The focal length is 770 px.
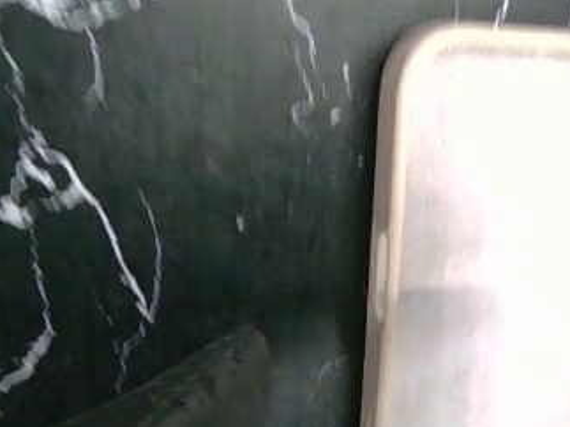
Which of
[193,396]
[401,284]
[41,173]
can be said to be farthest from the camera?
[401,284]

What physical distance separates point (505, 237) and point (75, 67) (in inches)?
3.89

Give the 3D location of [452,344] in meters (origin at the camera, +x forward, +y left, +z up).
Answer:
(0.183, -0.041, -0.032)

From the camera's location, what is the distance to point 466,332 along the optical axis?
0.183 m

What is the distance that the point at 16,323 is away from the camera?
0.520ft

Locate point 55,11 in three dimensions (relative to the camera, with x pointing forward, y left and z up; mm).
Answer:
(145, 38, 35)

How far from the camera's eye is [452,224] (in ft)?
0.570

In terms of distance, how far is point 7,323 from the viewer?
0.518ft

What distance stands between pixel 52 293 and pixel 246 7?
66mm

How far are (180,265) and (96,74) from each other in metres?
0.040

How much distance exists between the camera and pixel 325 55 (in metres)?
0.158

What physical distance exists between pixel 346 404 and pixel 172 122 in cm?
7.7

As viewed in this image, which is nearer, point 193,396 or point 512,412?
point 193,396

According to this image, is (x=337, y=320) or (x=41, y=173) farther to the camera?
(x=337, y=320)

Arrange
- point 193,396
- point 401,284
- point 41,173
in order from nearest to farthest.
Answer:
point 193,396 → point 41,173 → point 401,284

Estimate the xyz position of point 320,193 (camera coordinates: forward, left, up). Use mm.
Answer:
(165, -8, 4)

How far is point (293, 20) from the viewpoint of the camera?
0.155 meters

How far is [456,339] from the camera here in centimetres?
18.2

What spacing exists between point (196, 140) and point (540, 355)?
0.103 m

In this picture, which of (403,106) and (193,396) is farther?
(403,106)

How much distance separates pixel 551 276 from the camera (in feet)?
0.606

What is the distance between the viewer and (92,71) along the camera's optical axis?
149 millimetres

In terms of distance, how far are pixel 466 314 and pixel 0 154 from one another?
10.4cm
